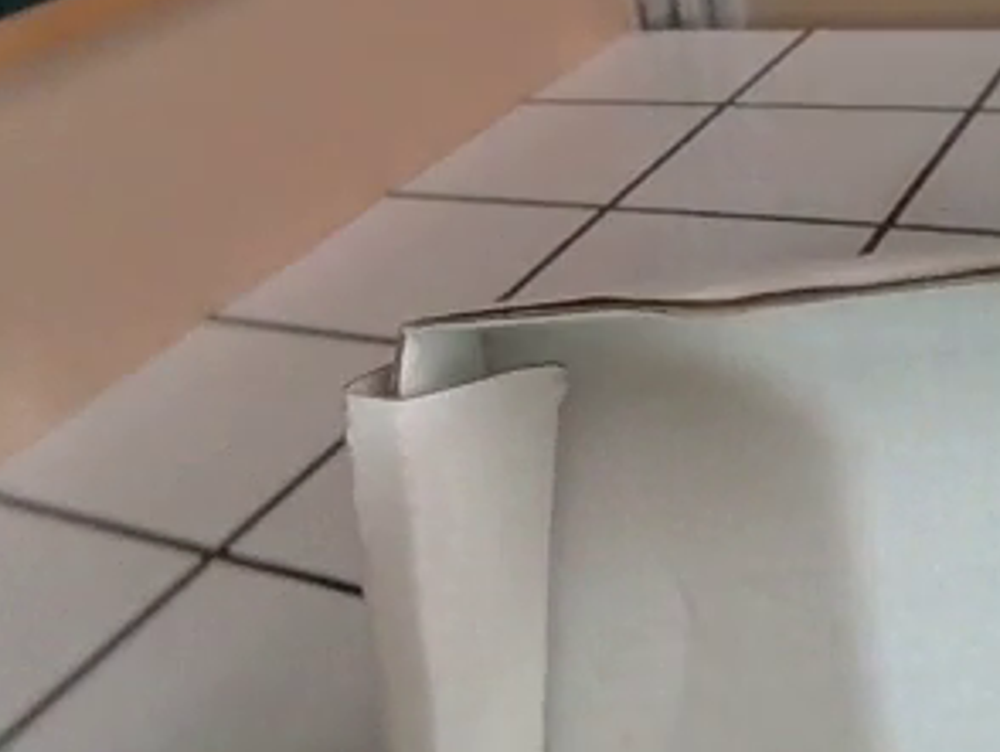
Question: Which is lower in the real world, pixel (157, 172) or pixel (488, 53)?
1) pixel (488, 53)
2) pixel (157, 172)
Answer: 1

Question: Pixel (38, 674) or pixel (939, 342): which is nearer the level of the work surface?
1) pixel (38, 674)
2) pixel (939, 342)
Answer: 1

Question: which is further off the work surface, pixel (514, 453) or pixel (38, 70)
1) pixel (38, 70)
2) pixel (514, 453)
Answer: 2

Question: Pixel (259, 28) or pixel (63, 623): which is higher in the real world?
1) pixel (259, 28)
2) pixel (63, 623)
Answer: 1

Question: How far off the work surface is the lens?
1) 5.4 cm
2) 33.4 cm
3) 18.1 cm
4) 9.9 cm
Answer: 3

